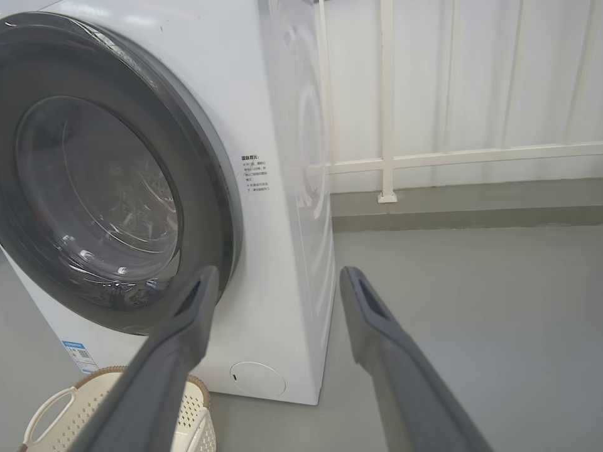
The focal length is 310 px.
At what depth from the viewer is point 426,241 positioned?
1006 millimetres

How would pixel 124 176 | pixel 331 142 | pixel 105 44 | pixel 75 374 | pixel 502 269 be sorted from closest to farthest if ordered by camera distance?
pixel 105 44 < pixel 124 176 < pixel 75 374 < pixel 502 269 < pixel 331 142

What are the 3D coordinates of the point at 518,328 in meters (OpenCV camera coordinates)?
(0.446, 0.211, 0.658)

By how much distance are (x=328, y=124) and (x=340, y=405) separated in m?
0.819

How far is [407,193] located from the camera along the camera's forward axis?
112.9cm

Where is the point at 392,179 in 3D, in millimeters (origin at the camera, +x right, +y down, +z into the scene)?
(306, -156, 1063)

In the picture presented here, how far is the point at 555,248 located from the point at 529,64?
0.525 metres

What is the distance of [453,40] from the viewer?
34.97 inches

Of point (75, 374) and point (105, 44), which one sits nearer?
point (105, 44)

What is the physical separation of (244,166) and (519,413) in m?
0.574

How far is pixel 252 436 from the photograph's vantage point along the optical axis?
1.670 ft

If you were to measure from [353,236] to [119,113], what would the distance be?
87.1 cm

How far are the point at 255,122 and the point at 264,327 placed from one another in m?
0.301

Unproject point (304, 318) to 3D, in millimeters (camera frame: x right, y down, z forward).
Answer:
(4, 135, 448)

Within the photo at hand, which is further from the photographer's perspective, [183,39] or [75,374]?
[75,374]

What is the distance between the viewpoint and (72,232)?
1.581 feet

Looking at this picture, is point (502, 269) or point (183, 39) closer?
point (183, 39)

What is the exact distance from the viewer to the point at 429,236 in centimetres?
103.3

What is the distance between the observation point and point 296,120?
16.70 inches

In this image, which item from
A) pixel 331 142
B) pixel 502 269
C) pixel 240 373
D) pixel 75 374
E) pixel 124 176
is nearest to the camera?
pixel 124 176

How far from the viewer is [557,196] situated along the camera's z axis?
39.39 inches

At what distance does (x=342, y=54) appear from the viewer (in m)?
0.936

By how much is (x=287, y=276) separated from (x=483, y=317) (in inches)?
20.51
